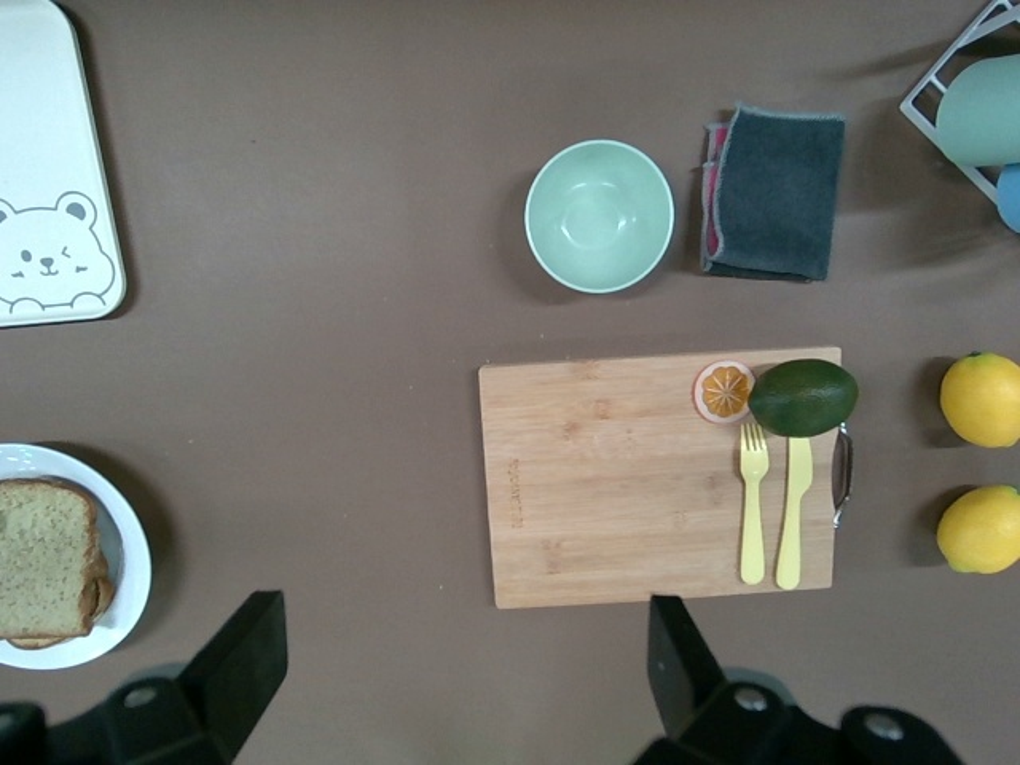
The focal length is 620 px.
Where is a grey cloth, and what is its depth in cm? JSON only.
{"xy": [773, 168], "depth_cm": 52.3}
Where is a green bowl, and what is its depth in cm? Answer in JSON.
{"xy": [600, 200], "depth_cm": 52.8}
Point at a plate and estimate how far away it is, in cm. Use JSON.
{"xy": [23, 461], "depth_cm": 55.5}
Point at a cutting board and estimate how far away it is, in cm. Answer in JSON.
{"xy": [614, 486], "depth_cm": 57.7}
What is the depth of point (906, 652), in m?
0.622
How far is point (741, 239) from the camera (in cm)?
51.7
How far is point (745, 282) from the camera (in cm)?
55.8
